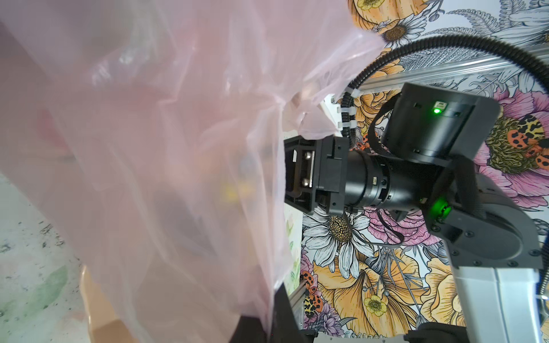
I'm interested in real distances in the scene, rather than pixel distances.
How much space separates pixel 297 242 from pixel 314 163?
2.005ft

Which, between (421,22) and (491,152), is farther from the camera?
(491,152)

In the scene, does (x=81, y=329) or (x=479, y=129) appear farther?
(x=81, y=329)

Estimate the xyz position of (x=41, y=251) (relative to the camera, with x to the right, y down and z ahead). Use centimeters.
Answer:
(-20.0, 7.2, 17.0)

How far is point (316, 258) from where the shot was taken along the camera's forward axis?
0.78m

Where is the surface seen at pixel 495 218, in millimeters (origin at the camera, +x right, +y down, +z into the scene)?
(191, 42, 161)

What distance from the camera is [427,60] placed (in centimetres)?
63.3

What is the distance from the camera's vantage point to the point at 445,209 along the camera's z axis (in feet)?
0.56

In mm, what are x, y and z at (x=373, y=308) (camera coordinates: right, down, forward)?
(364, 464, 665)

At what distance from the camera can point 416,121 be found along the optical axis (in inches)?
6.39

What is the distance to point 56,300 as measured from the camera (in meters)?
0.18

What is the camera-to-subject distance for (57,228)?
0.17 m

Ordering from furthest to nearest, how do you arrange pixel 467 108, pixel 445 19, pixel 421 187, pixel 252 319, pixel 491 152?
1. pixel 491 152
2. pixel 445 19
3. pixel 421 187
4. pixel 467 108
5. pixel 252 319

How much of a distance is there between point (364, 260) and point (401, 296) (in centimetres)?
13.3

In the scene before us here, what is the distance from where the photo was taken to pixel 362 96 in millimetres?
783

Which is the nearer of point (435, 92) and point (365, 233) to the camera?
point (435, 92)

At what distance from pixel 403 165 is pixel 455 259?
0.331 ft

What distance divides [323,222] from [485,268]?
60.9 cm

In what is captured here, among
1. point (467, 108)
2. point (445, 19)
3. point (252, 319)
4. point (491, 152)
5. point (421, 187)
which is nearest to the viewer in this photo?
point (252, 319)

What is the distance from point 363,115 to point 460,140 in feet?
2.22

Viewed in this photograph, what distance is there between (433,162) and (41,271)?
35.7cm

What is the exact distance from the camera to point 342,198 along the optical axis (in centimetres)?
16.5

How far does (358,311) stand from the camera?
68.4cm
